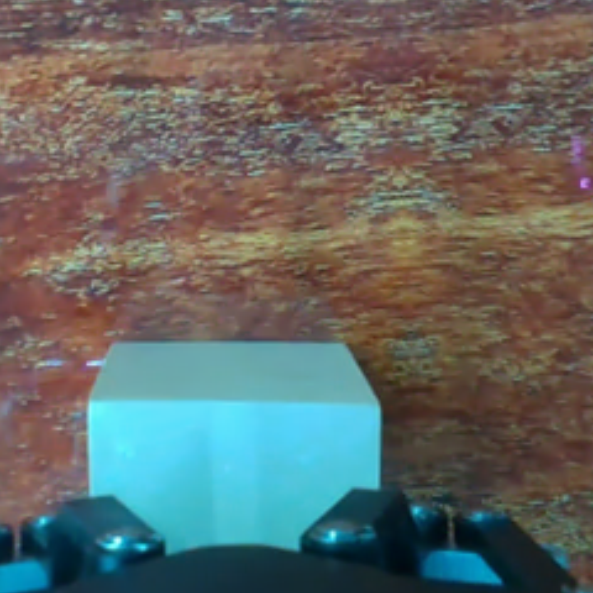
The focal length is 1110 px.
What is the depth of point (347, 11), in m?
0.275
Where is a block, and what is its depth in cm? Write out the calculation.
Location: (235, 426)
Opposite edges: (90, 447), (379, 447)
Apparent span = 379 - 90 = 289 px
Actual span: about 4.7 cm
Depth = focal length * actual span / apparent span = 1110 * 4.7 / 289 = 18.1 cm
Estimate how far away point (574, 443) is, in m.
0.285
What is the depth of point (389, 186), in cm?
27.8
